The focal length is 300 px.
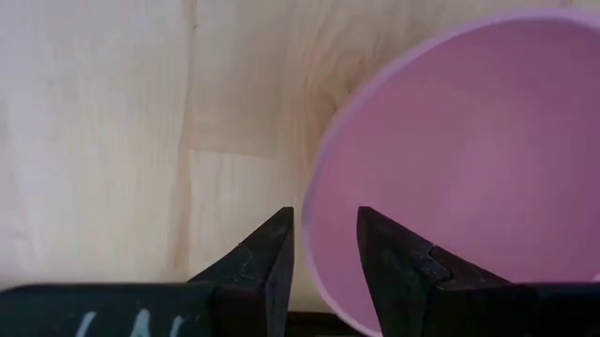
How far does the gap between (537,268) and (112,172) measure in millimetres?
236

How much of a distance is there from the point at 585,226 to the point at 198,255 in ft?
0.706

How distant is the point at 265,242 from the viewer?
7.5cm

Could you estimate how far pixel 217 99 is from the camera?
0.163m

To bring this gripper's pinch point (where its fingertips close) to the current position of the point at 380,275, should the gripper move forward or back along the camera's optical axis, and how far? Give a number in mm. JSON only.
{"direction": "back", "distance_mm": 26}

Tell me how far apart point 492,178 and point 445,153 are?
2.9cm

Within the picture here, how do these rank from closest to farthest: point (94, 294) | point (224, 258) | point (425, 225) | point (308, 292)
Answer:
point (94, 294) → point (224, 258) → point (425, 225) → point (308, 292)

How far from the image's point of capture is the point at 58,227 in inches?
7.11

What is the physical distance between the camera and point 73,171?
0.556ft

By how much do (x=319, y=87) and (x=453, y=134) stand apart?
0.245 feet

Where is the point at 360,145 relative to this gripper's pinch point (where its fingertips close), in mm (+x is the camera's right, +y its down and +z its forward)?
(19, -32, 45)

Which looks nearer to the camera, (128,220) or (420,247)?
(420,247)

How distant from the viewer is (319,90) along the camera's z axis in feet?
0.546

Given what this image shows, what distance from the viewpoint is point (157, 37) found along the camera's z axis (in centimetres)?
14.9

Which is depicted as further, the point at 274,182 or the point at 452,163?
the point at 274,182

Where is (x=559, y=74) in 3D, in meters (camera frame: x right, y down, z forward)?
(0.107, -0.041, 0.125)

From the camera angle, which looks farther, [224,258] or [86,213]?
[86,213]

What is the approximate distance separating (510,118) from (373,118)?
0.066m

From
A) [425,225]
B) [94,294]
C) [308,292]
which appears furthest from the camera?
[308,292]

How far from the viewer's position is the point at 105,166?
0.170m

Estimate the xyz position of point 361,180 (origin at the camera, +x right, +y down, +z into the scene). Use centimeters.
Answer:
(3.0, 0.4, 15.6)

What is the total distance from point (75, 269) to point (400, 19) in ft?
0.804

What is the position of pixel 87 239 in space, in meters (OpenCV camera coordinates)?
(-0.132, 0.042, 0.185)

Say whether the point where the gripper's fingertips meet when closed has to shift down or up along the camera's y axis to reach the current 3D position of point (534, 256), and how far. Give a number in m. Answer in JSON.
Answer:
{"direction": "down", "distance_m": 0.026}

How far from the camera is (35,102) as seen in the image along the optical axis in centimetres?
15.4

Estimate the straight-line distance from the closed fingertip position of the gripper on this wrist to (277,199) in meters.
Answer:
0.082

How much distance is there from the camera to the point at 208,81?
159 mm
